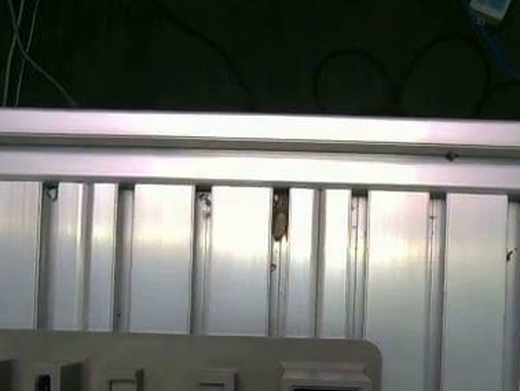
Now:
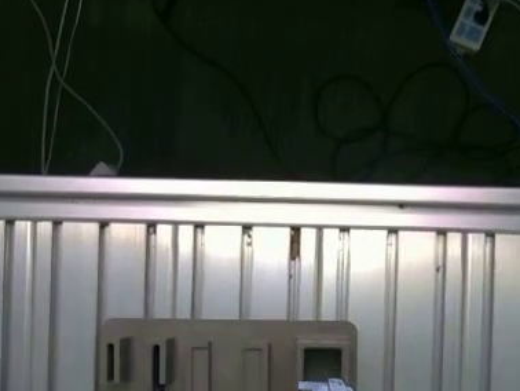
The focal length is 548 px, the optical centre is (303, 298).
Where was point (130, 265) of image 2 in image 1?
[15, 248]
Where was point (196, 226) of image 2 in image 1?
[121, 186]
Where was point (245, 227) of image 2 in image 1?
[200, 188]
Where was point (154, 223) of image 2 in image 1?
[55, 181]
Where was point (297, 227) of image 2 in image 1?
[284, 188]
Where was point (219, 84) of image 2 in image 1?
[204, 58]
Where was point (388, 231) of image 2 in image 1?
[430, 195]
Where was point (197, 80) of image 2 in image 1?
[179, 53]
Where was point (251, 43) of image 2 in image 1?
[241, 11]
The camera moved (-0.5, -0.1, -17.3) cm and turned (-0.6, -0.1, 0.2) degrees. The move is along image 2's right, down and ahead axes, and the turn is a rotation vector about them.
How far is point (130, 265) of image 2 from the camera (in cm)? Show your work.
In image 1: (15, 248)
Lens distortion: small
Corrected for the turn = (15, 248) rotated by (0.6, 0.1, -0.2) degrees = (16, 243)
Disparity in x = 16 - 130 = -114 px
Pixels from centre = 16 - 303 = -287 px
Depth = (focal length * move right - pixels from centre * move ahead) / disparity = (548 * (-0.5) - (-287) * (-17.3)) / (-114) = (-274 - 4965.1) / (-114) = -5239.1 / (-114) = 46.0 cm
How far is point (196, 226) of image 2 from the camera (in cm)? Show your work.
In image 1: (121, 186)
Lens distortion: small
Corrected for the turn = (121, 186) rotated by (0.6, 0.1, -0.2) degrees = (121, 181)
Disparity in x = 121 - 196 = -75 px
Pixels from centre = 121 - 303 = -182 px
Depth = (focal length * move right - pixels from centre * move ahead) / disparity = (548 * (-0.5) - (-182) * (-17.3)) / (-75) = (-274 - 3148.6) / (-75) = -3422.6 / (-75) = 45.6 cm
